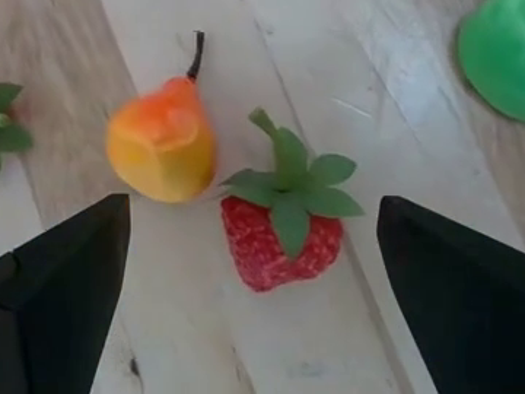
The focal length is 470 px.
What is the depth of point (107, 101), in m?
0.153
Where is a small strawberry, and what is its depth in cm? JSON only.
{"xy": [286, 206], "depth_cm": 11.3}
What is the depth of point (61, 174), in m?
0.155
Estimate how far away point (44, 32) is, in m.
0.157
